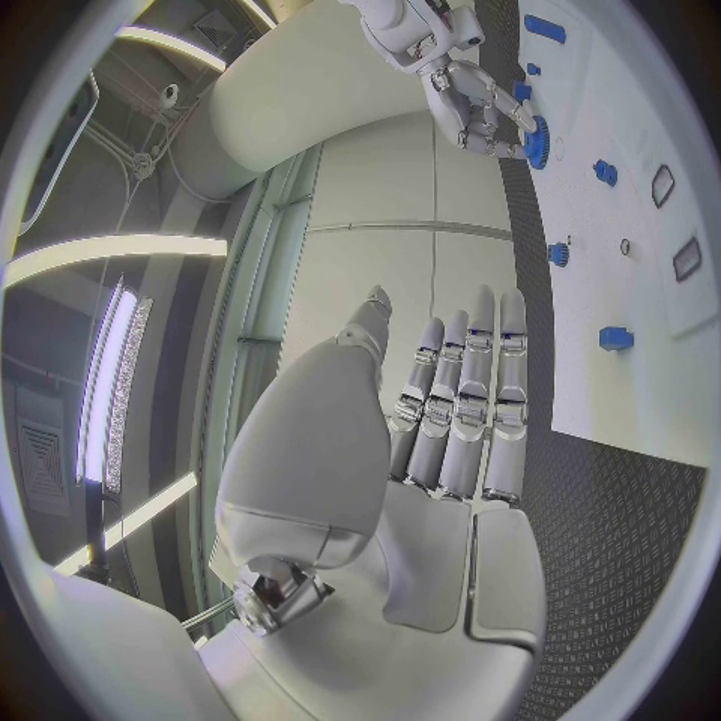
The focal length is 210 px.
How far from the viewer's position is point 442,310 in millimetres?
1011

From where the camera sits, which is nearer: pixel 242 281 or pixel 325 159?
pixel 325 159

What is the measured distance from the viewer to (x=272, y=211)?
177.6 cm

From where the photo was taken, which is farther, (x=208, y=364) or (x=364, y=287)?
(x=208, y=364)

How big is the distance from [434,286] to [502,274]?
39.9 centimetres

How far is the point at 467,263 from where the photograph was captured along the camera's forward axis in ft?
3.225

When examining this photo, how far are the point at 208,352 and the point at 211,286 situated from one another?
50.6 centimetres

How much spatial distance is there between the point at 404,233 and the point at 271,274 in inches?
51.12

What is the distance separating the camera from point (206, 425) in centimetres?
158.3

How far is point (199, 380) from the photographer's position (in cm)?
148.9

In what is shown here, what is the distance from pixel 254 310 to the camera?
5.841 ft

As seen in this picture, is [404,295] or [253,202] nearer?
[404,295]

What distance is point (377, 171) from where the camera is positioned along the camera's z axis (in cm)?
116.9

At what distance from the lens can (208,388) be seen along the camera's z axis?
1.585 meters

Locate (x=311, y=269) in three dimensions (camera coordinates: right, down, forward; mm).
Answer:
(-342, -502, 1256)

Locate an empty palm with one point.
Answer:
[434, 555]

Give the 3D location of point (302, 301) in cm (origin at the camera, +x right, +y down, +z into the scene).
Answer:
(-39.6, -33.0, 125.9)

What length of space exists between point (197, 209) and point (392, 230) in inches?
80.15
